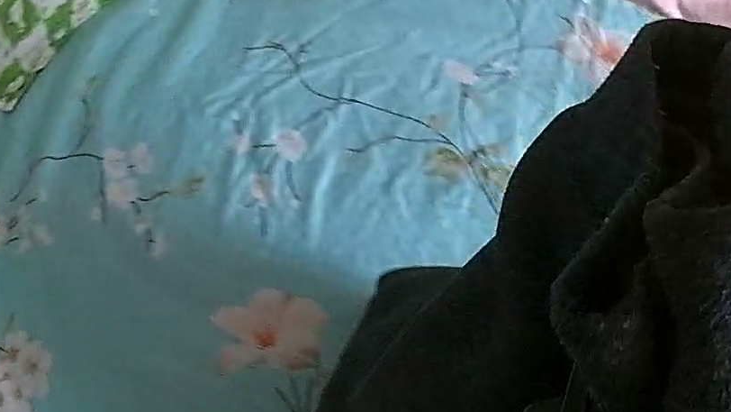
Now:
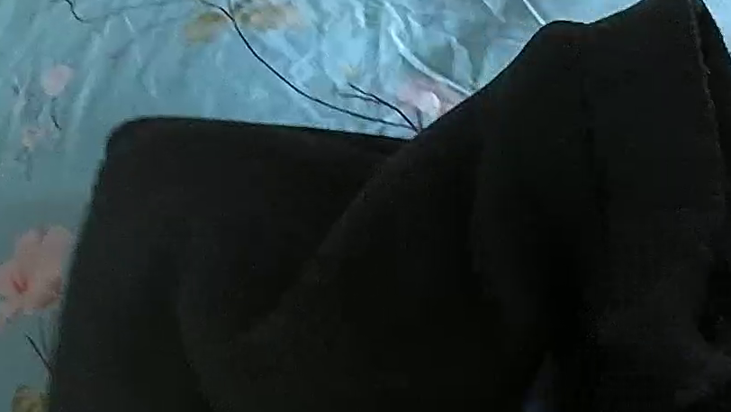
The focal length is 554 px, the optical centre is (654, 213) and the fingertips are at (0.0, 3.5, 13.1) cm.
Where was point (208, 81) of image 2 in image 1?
[457, 222]
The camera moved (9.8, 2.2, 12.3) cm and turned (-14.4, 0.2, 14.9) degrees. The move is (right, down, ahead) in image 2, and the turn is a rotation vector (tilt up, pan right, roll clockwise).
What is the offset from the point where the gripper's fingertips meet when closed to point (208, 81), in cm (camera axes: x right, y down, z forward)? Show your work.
Match in image 1: (457, 222)
Lens distortion: too large to triangulate
Depth ~ 21.3 cm
Right of the camera ~ -23.2 cm
Down from the camera ~ -6.9 cm
Offset = (right, down, depth) - fingertips = (-23.2, -6.9, 21.3) - (0.0, 3.5, 13.1) = (-23.2, -10.4, 8.2) cm
Is that point where the fingertips would close? no
